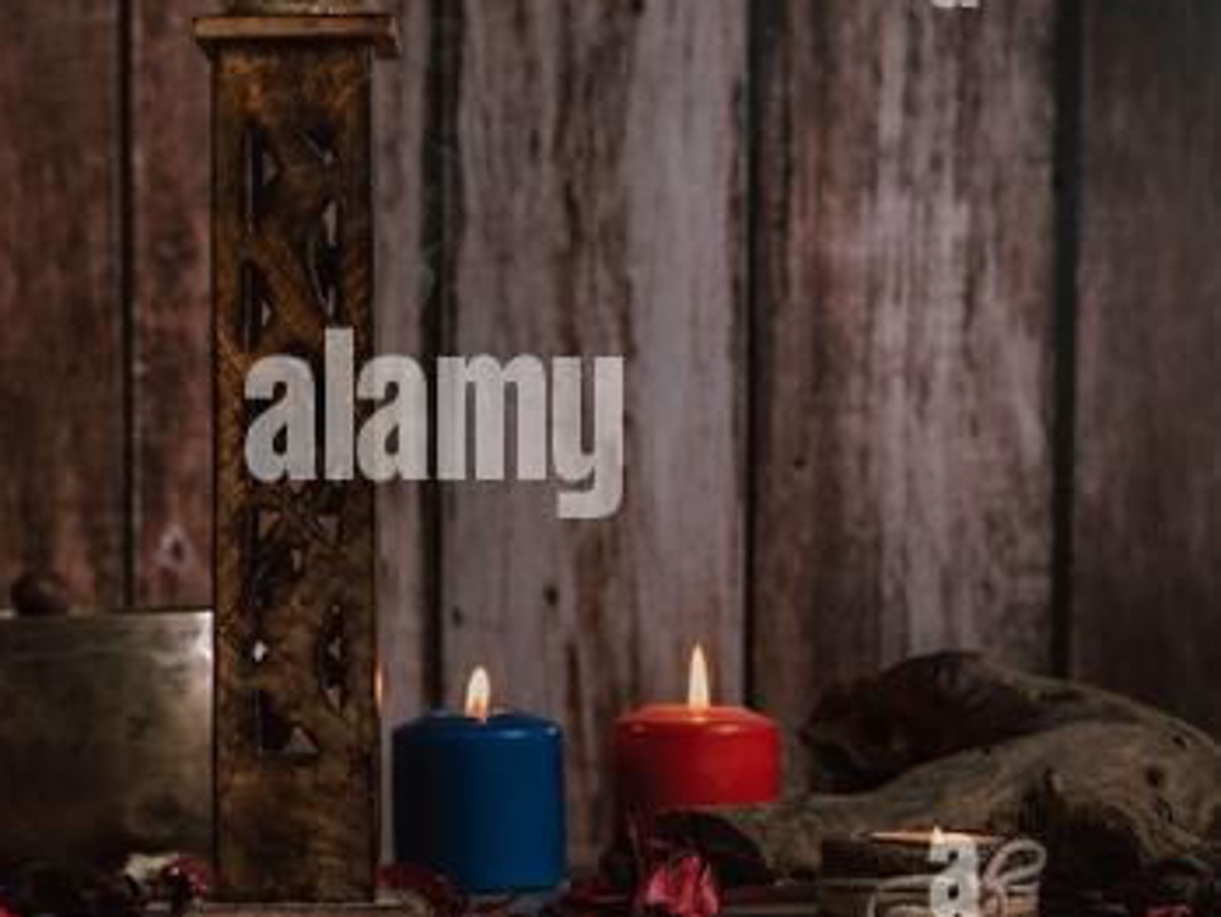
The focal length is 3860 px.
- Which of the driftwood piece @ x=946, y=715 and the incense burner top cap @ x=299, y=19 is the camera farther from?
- the driftwood piece
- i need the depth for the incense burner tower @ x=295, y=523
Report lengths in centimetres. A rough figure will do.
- 123 centimetres
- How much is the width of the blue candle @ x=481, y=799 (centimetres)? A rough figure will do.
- 7 centimetres
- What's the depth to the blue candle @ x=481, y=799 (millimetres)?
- 1350 millimetres
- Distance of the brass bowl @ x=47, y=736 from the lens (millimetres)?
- 1331 millimetres
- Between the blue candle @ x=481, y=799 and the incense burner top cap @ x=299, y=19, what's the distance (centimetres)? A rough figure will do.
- 29 centimetres
